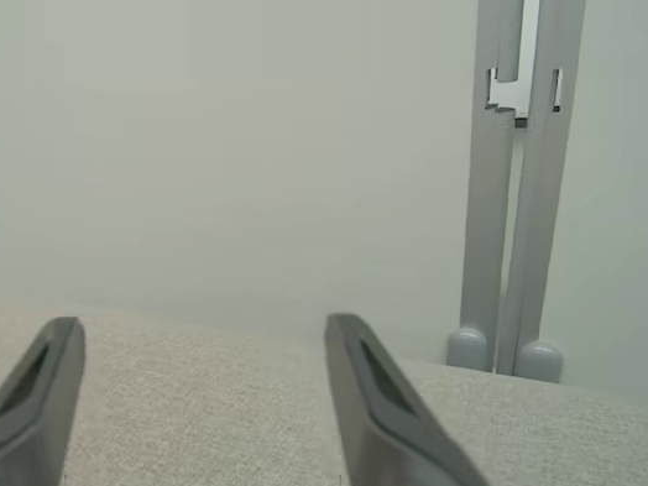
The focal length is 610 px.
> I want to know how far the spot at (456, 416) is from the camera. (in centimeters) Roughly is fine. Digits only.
34
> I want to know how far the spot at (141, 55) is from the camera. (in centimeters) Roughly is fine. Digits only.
71
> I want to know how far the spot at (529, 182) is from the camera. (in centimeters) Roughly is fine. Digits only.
62
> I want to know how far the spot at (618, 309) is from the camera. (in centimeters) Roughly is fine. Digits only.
64
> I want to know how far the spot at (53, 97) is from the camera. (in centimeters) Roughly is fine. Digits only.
78
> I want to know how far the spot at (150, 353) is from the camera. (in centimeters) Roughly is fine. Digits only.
41
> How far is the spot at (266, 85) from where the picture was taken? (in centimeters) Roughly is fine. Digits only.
68
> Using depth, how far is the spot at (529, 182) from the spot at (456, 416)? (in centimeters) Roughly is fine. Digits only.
34
